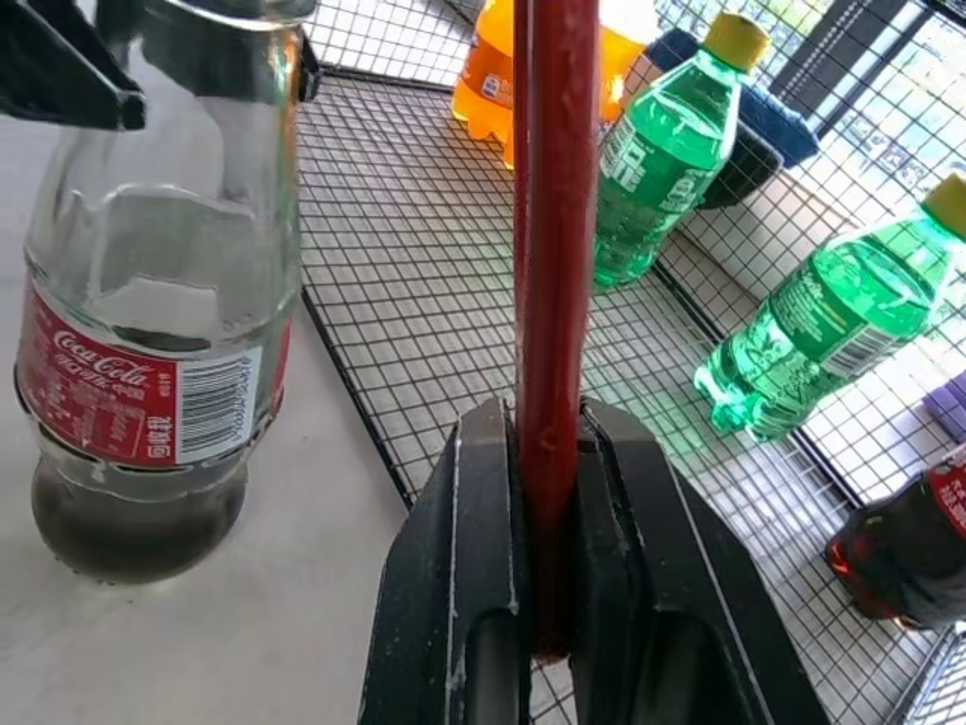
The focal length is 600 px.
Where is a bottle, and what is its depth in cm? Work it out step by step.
Position in the image: (669, 144)
Opposite edges: (620, 118), (712, 179)
Size in the image = √((712 − 620)² + (179 − 118)²) = 110 px
Real size ≈ 5.5 cm
Distance = focal length × real size ÷ size in the image = 600 × 5.5 ÷ 110 = 30.0 cm
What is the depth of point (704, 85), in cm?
28.2
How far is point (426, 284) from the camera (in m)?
0.301
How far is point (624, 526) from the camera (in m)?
0.065
